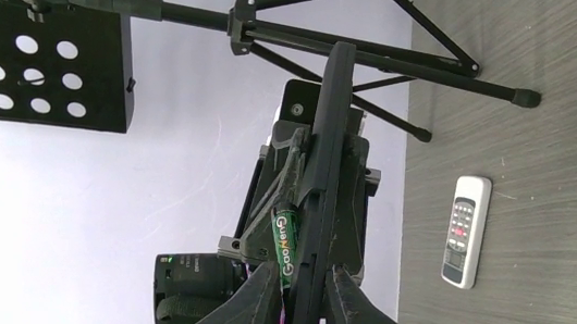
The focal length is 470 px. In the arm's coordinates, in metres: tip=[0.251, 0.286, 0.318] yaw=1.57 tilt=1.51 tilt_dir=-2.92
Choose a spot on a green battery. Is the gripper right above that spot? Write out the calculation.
Green battery: at (287, 246)
Spot straight below the gripper: (302, 278)
Error right in the image ~ -0.005 m
Error up in the image ~ 0.013 m
Image right, in the arm's axes = (cos(yaw), sin(yaw)) = (cos(1.57), sin(1.57)) = (0.001, 1.000)
Image up, in the arm's axes = (-sin(yaw), cos(yaw)) = (-1.000, 0.001)
Move = error right * image right + error up * image up = -0.005 * (0.001, 1.000) + 0.013 * (-1.000, 0.001) = (-0.013, -0.005) m
Goal = tip + move = (0.251, 0.286) + (-0.013, -0.005) = (0.238, 0.281) m
Length of the move = sqrt((-0.013)**2 + (-0.005)**2) = 0.014 m
Lined up (within 0.02 m)? 0.014 < 0.02, so yes
